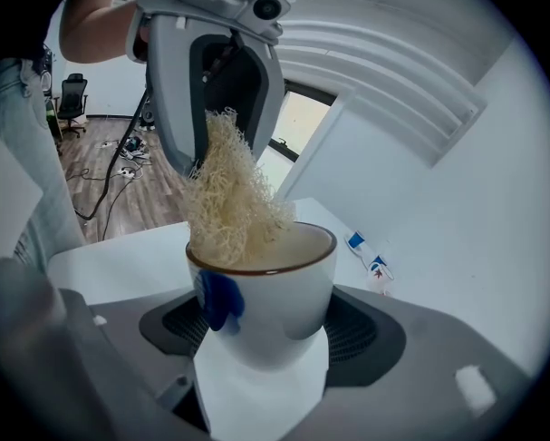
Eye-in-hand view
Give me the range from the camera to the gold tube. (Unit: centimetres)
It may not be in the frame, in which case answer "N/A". N/A
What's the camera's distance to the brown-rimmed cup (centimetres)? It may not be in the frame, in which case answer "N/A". Relative to the camera, the brown-rimmed cup sits at a depth of 4.1 centimetres.
